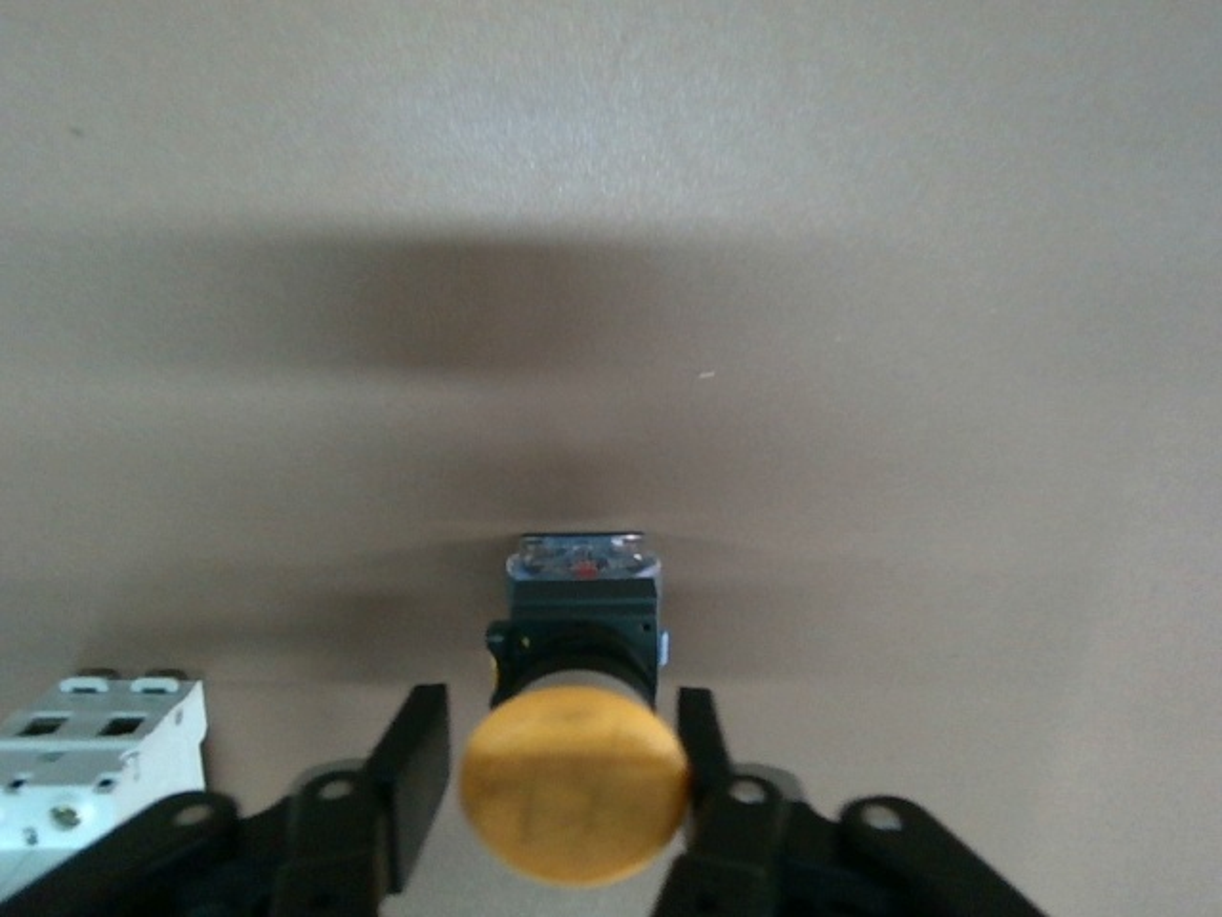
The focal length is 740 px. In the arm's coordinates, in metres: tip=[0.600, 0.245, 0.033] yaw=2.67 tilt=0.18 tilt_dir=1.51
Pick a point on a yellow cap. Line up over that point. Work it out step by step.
Yellow cap: pixel (575, 774)
Where the gripper would land: (567, 730)
Offset right in the picture ~ 0.001 m
Offset up in the picture ~ 0.021 m, after correcting for the viewing angle (in raw pixels, the point is below the landing spot)
Picture right, in the arm's axes = (cos(yaw), sin(yaw)) = (cos(2.67), sin(2.67)) = (-0.891, 0.454)
Picture up, in the arm's axes = (-sin(yaw), cos(yaw)) = (-0.454, -0.891)
Move = offset right * picture right + offset up * picture up = 0.001 * (-0.891, 0.454) + 0.021 * (-0.454, -0.891) = (-0.010, -0.018) m
Target = tip + move = (0.600, 0.245) + (-0.010, -0.018) = (0.590, 0.227) m
Length of the move = sqrt((-0.010)**2 + (-0.018)**2) = 0.021 m
Lined up before moving (within 0.02 m)? 0.021 >= 0.02, so no
